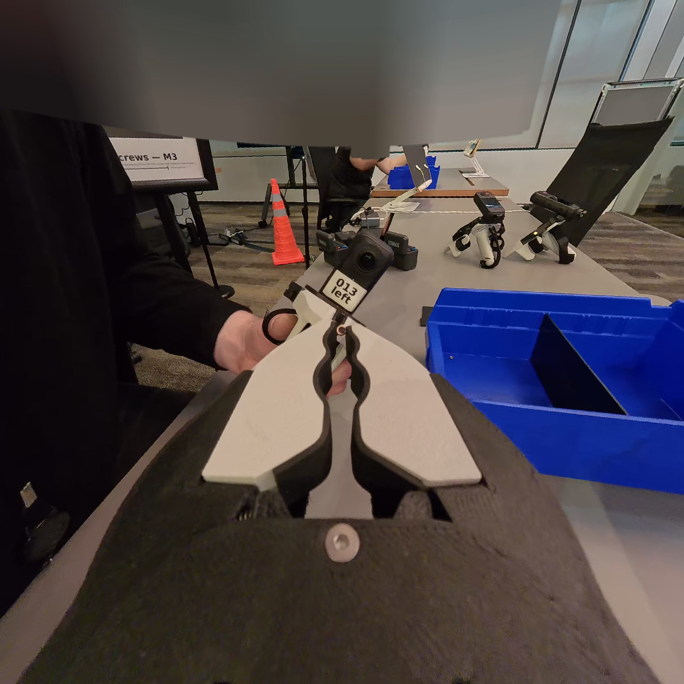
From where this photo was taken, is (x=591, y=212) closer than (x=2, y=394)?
No

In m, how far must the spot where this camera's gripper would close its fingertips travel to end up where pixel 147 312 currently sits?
0.32

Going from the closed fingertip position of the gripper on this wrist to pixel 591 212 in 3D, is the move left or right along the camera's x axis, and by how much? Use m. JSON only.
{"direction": "right", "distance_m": 0.775}

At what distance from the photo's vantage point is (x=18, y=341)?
211mm

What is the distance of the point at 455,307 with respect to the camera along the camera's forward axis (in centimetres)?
40.1

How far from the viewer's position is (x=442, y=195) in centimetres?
162.4

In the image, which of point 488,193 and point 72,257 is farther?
point 488,193

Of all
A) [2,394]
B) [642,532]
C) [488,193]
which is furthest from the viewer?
[488,193]

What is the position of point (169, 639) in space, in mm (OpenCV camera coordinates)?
(-24, 41, 40)

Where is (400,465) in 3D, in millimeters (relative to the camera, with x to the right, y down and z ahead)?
(14, 29, 67)

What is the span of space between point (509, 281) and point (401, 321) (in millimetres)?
345

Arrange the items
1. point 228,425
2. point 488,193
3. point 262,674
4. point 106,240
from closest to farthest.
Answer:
point 262,674
point 228,425
point 106,240
point 488,193

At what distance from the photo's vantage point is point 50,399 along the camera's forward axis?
23.5 centimetres

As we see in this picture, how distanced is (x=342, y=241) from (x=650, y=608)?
88.6 cm

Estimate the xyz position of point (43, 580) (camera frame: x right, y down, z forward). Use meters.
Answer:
(-0.230, 0.184, 0.221)

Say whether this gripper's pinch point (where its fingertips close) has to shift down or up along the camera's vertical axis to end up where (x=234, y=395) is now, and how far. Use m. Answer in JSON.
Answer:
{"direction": "down", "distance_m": 0.024}

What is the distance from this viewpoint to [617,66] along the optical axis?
3.45m

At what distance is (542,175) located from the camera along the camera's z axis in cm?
407.8

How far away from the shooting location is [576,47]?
3.44 metres

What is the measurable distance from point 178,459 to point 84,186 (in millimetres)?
361

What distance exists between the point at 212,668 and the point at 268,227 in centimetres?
435.5

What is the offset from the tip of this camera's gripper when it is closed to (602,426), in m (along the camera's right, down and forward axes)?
(0.197, 0.072, 0.071)

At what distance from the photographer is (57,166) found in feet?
0.74

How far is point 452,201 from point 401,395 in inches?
68.18

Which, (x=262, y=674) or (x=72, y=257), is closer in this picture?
(x=262, y=674)

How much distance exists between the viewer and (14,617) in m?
0.20

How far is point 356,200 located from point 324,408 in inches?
90.18
